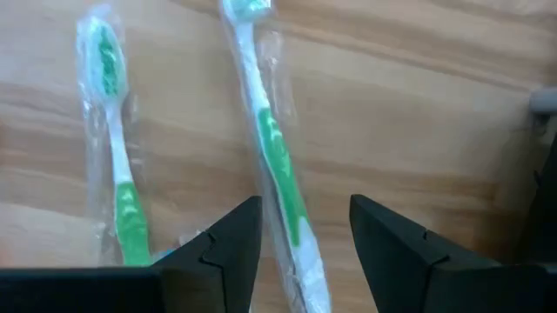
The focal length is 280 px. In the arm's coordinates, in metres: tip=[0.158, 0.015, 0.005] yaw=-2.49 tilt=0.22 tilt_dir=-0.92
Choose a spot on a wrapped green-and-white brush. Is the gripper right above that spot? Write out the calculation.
Wrapped green-and-white brush: at (278, 165)
Where the gripper would land: (306, 189)
Gap right in the image ≈ -0.013 m
Gap up in the image ≈ 0.013 m
Image right, in the arm's axes = (cos(yaw), sin(yaw)) = (cos(-2.49), sin(-2.49)) = (-0.795, -0.606)
Image up, in the arm's axes = (-sin(yaw), cos(yaw)) = (0.606, -0.795)
Move = gap right × image right + gap up × image up = -0.013 × (-0.795, -0.606) + 0.013 × (0.606, -0.795) = (0.018, -0.002) m
Target = tip + move = (0.158, 0.015) + (0.018, -0.002) = (0.176, 0.013) m
Length of the move = √(0.018² + (-0.002)²) = 0.018 m
Lined up (within 0.02 m)? 0.018 < 0.02, so yes
